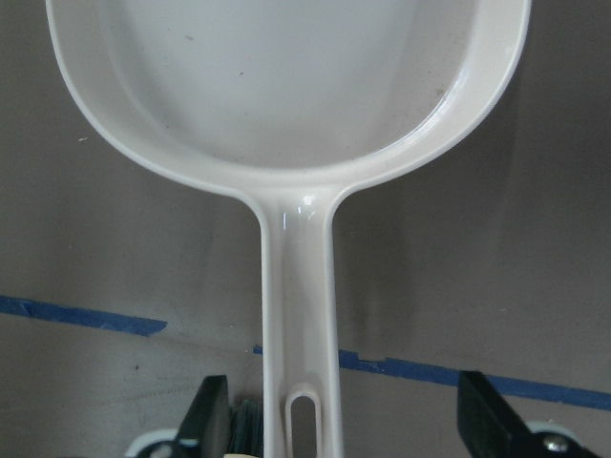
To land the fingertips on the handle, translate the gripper 1.5 cm left, 1.2 cm up and 3.1 cm forward.
